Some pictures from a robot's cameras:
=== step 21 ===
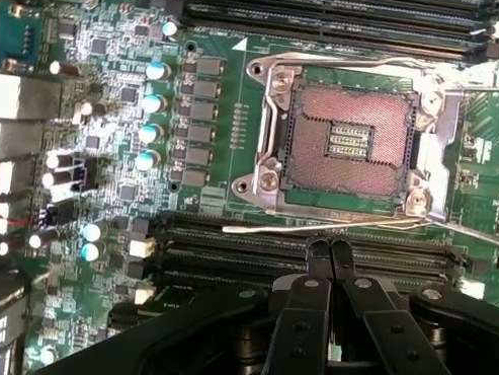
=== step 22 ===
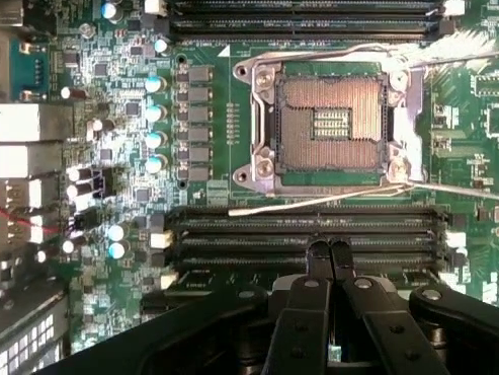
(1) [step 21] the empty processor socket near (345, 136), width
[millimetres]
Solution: 57mm
